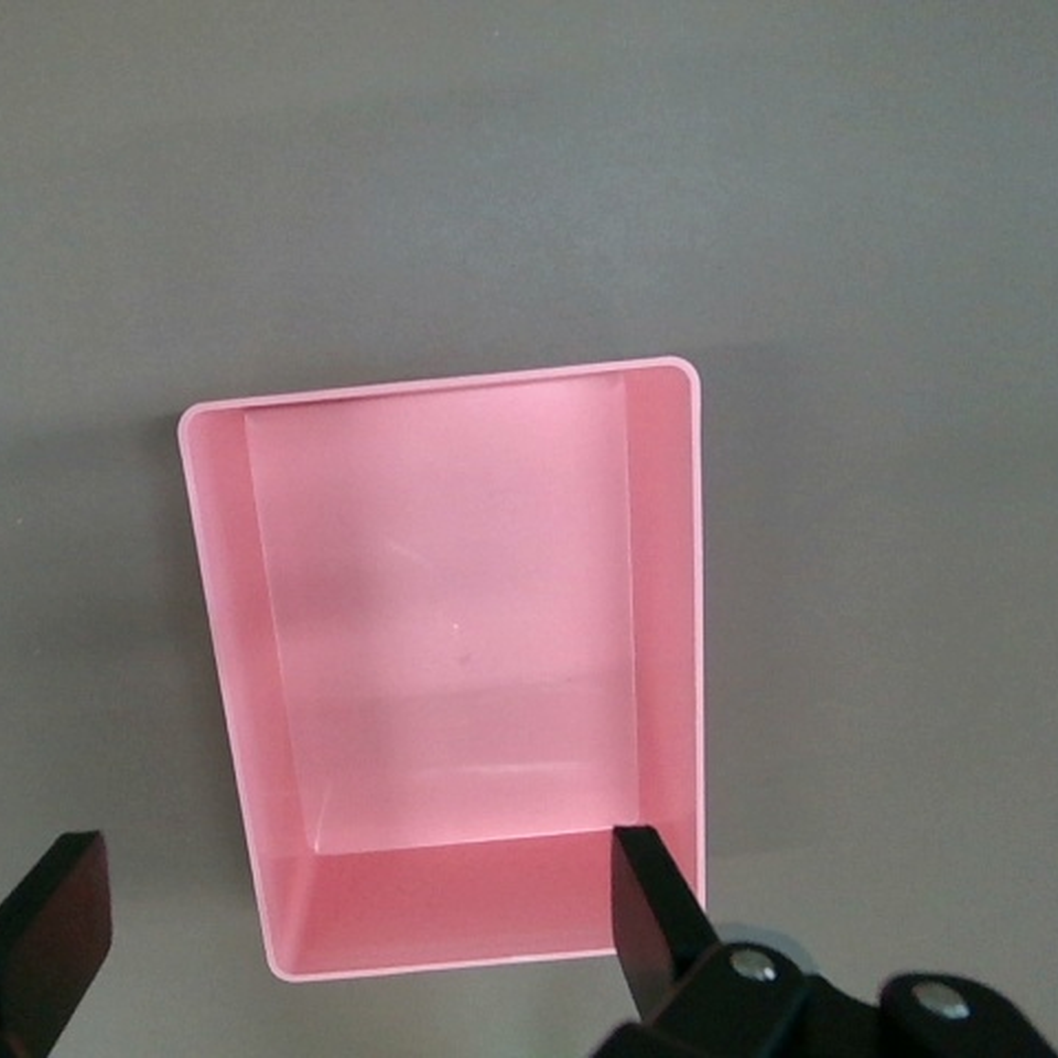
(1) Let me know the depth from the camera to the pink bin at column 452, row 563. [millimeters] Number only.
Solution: 510
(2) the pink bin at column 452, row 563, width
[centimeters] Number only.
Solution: 24.2
